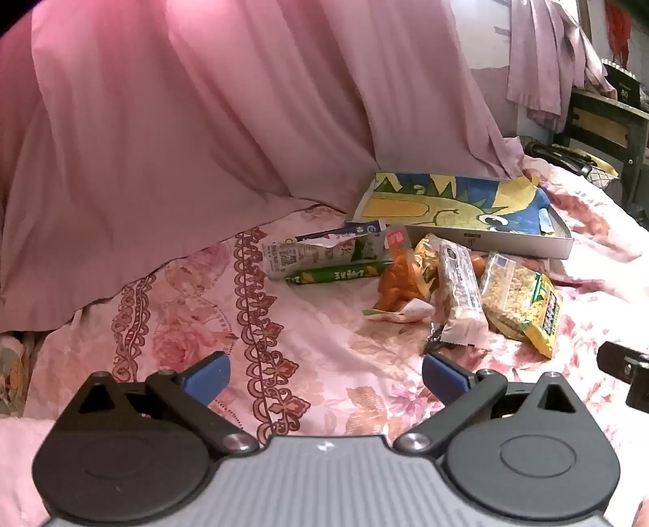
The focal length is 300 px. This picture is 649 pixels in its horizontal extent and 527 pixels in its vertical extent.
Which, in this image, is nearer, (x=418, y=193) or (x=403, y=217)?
(x=403, y=217)

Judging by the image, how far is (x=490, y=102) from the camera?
652 millimetres

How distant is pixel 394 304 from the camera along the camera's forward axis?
12.76 inches

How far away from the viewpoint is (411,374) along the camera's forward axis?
0.868 feet

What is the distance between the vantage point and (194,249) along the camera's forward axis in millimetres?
438

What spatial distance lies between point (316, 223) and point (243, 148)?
207mm

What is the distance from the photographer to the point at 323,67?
18.96 inches

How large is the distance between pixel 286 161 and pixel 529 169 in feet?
1.752

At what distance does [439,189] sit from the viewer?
0.567 metres

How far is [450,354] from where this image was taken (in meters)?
0.277

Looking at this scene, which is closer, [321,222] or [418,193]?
[321,222]

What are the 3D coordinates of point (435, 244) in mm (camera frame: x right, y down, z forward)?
(140, -48, 370)

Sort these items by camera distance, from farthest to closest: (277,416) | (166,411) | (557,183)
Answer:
(557,183) → (277,416) → (166,411)

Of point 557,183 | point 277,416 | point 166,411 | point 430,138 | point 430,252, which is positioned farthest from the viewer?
point 430,138

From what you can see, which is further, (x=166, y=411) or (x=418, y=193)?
(x=418, y=193)

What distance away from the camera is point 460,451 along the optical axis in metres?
0.053

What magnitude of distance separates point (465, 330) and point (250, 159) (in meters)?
0.469

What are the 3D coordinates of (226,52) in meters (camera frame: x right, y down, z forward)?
(-0.160, -0.366, 0.357)

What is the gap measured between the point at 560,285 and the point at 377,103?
0.474m

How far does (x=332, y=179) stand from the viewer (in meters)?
0.594

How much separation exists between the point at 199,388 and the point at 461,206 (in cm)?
54.1

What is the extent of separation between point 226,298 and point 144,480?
337mm

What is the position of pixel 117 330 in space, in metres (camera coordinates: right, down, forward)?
(-0.273, 0.063, 0.319)
